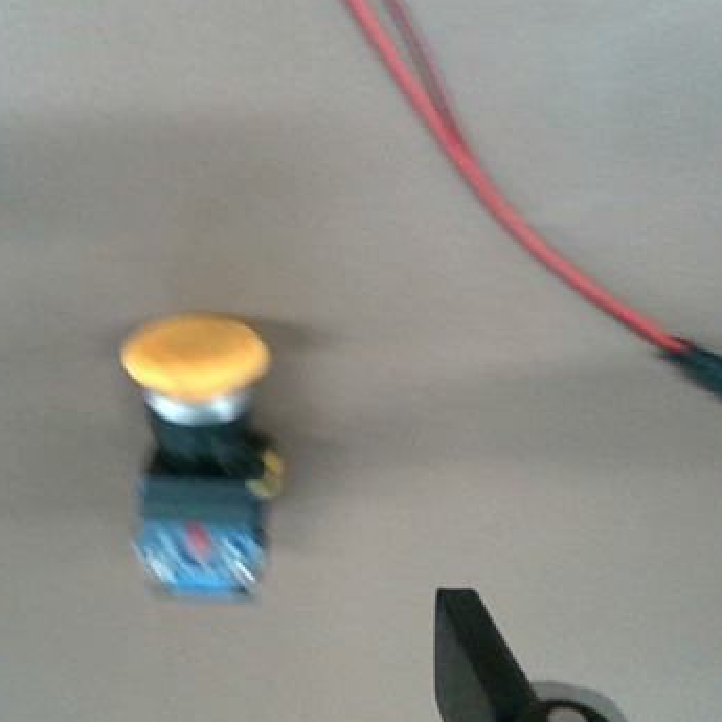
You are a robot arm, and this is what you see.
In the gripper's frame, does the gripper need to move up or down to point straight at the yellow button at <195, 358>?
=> up
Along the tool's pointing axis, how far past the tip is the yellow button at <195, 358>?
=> approximately 6 cm
